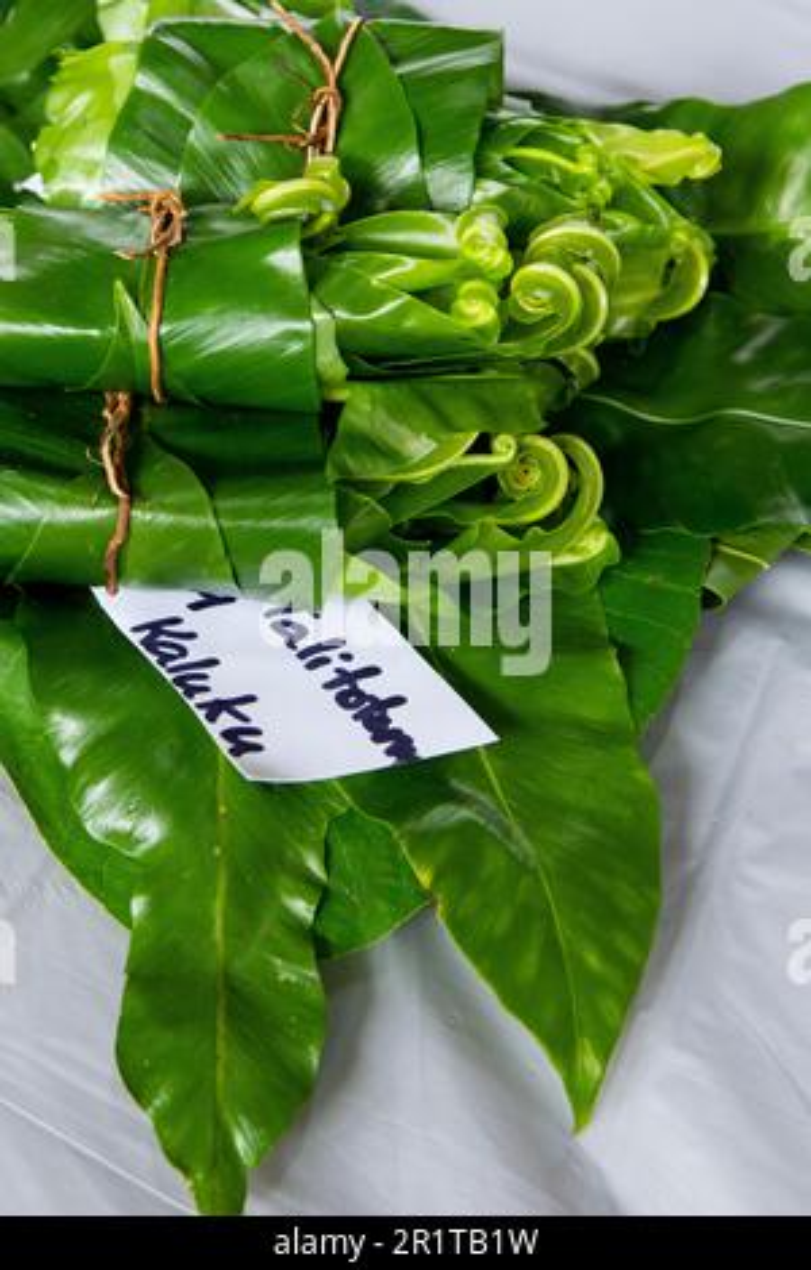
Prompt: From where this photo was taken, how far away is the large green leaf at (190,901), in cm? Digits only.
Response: 67.8

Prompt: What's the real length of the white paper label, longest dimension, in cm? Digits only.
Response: 11.4

